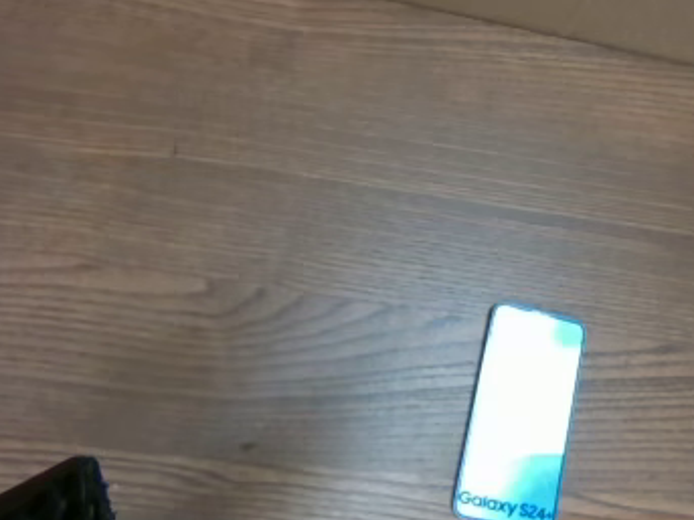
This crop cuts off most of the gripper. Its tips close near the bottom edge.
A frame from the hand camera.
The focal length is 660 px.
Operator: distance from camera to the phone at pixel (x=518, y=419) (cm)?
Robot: 49
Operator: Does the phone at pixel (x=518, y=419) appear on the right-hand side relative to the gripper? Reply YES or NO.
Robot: YES.
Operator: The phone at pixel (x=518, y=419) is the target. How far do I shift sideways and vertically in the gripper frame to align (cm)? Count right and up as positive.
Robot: 6, -24
